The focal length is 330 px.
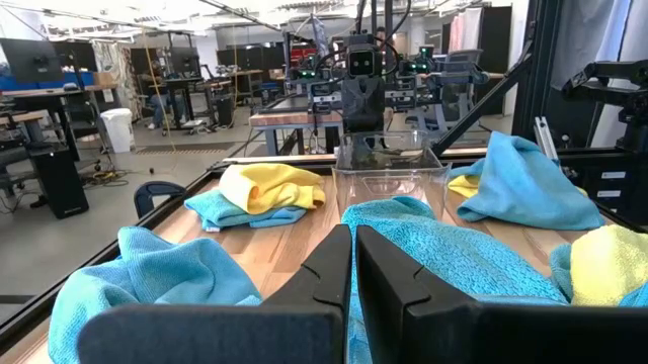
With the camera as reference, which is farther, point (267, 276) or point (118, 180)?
point (118, 180)

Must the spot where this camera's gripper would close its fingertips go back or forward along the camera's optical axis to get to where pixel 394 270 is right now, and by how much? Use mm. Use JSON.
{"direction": "back", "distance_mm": 37}

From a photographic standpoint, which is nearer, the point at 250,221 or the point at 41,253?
the point at 250,221

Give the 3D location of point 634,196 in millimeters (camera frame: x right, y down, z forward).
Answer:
(679, 26, 715)

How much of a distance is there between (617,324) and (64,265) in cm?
276.7

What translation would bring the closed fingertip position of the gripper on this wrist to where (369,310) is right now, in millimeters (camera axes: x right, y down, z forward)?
(1, 13, -26)

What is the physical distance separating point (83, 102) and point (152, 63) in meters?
1.147

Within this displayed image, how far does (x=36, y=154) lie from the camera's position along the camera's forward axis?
2.707 m

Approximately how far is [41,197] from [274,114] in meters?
2.982

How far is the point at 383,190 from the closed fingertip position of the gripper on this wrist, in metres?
0.373

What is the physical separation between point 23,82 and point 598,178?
450.4 centimetres

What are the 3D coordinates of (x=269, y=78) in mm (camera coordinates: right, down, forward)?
(-905, -1715, 5262)

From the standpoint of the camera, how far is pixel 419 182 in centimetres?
47.3

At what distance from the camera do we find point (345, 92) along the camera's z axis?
543 mm

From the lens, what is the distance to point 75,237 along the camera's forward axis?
2.514 m

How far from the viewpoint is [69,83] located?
3.734 meters

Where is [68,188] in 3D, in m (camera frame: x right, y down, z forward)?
(-2.279, 0.032, 2.868)

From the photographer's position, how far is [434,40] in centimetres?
436.9

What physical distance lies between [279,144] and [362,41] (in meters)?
1.635

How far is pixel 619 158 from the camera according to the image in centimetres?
69.7

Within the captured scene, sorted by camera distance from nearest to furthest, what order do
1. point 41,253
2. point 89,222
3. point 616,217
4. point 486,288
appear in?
1. point 486,288
2. point 616,217
3. point 41,253
4. point 89,222

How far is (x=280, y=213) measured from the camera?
54.4 cm

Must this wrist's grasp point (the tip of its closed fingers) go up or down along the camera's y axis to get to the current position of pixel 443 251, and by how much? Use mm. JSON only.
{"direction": "down", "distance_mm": 36}

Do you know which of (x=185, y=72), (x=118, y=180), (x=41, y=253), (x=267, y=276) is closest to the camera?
(x=267, y=276)

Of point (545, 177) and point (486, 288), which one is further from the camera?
point (545, 177)

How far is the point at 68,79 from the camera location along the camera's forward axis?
3824 millimetres

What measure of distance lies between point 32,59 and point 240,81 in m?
2.653
